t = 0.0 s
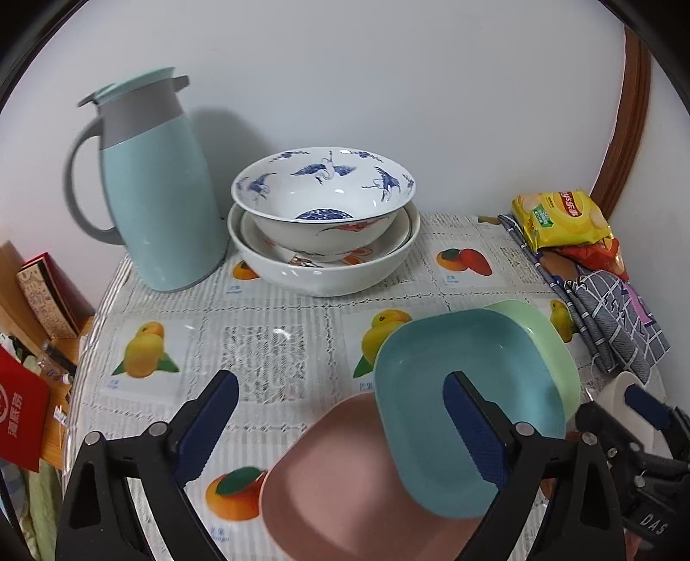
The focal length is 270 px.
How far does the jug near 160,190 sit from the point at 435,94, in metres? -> 0.355 metres
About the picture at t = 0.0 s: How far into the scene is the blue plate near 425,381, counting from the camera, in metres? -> 0.173 metres
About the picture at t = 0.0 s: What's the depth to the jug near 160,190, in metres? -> 0.187 metres
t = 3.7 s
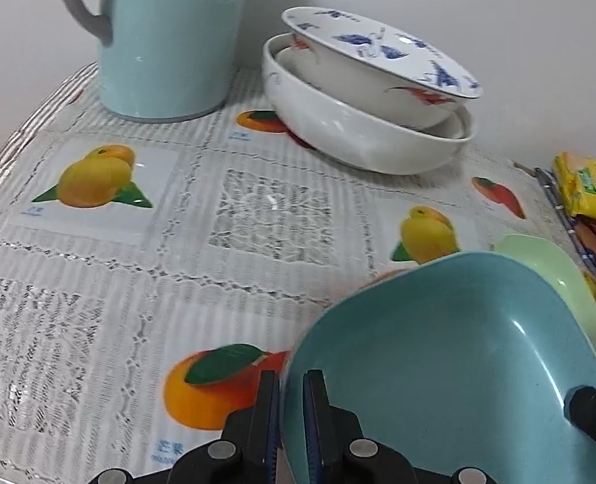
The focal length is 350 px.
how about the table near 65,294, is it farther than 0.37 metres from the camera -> no
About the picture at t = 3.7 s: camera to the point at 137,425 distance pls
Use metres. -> 0.132 metres
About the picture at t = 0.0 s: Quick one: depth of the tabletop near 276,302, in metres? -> 0.263 metres
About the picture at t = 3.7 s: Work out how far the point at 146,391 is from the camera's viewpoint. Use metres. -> 0.143 metres
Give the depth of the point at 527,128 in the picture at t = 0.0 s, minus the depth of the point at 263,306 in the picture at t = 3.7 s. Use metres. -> 0.107 metres
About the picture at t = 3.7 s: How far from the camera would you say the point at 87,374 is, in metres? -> 0.139 metres
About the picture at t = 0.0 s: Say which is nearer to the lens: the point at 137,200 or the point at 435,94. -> the point at 137,200
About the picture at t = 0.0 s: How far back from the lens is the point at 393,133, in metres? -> 0.308 metres
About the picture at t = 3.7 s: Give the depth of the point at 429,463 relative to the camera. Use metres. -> 0.122 metres
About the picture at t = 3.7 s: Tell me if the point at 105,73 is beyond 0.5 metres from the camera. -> no
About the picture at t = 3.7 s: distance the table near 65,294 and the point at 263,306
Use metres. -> 0.111 metres
